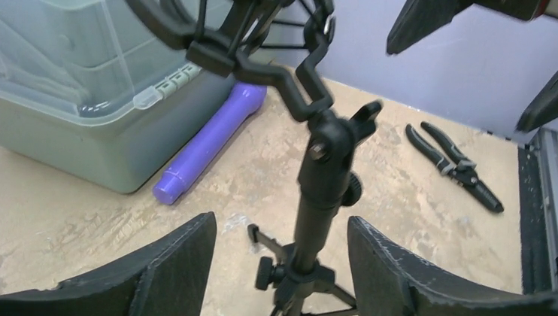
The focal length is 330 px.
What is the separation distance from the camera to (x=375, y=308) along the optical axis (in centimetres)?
9.4

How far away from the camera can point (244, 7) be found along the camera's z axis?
121 mm

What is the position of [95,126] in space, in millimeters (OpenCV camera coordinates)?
(-148, -25, 269)

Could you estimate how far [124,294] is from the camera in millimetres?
70

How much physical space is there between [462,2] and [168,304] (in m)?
0.23

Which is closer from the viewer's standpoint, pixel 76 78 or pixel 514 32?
pixel 76 78

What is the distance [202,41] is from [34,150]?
336 millimetres

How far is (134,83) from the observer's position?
11.55 inches

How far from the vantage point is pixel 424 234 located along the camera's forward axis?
341 millimetres

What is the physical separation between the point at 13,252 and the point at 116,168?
11.3 centimetres

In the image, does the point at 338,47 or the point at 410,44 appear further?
the point at 338,47

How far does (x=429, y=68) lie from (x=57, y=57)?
52.1cm

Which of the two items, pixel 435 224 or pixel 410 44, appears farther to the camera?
pixel 435 224

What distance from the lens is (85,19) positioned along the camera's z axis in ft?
0.79

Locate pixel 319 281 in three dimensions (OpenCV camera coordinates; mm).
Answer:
(25, 77, 199)

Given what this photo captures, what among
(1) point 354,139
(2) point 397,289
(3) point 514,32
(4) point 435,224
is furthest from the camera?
(3) point 514,32

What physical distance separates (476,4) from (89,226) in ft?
1.23

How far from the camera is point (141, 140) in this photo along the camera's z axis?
32.3 cm

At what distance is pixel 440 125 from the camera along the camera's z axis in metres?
0.50

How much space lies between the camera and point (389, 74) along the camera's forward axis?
23.11 inches

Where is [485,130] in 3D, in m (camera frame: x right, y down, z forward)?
(0.365, -0.049, 0.551)

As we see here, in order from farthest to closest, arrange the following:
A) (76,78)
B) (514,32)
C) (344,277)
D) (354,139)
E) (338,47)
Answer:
(338,47), (514,32), (344,277), (76,78), (354,139)

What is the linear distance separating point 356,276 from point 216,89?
1.155 ft
